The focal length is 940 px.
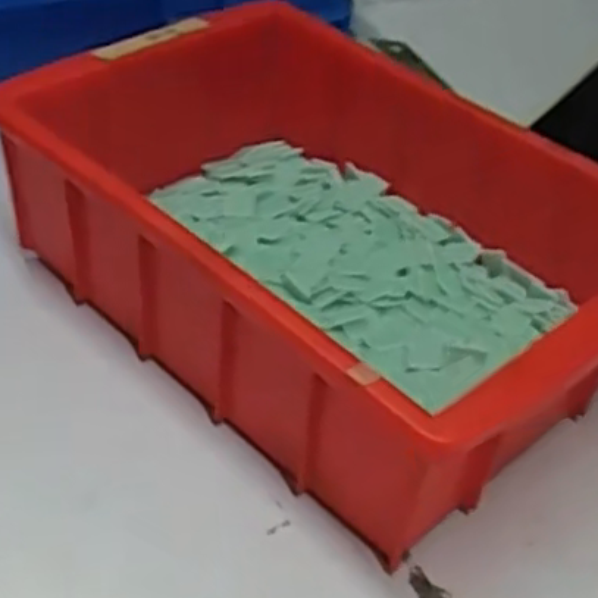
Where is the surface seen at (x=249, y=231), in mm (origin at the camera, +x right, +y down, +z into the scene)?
(-18, -24, 340)

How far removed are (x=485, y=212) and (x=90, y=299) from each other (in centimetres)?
14.1

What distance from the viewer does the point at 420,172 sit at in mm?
349

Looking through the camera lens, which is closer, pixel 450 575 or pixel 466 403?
pixel 466 403

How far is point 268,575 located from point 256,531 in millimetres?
14

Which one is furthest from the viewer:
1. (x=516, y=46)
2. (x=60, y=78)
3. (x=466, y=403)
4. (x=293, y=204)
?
(x=516, y=46)

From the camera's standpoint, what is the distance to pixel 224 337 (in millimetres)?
261

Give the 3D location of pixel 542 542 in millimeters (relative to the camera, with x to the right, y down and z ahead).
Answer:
(70, 70, 266)

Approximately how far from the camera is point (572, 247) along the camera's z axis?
316 millimetres

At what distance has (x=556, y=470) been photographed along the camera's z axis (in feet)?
0.937

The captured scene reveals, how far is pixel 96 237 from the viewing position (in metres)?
0.294

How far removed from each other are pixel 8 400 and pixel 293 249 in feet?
0.363

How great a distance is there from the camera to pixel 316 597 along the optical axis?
0.247m

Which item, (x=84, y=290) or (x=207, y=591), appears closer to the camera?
(x=207, y=591)

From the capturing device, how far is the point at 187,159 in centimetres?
38.0

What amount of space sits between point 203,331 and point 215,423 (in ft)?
0.119

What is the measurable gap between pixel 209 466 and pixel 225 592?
0.043 meters

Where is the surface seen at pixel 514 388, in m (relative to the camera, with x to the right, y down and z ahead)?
(0.052, 0.022, 0.226)

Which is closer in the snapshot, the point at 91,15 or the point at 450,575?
the point at 450,575

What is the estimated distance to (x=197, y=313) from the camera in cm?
26.6

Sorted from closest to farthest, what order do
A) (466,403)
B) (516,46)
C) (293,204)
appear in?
(466,403)
(293,204)
(516,46)

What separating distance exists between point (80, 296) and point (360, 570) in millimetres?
142

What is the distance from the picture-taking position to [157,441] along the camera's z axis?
28.4 centimetres
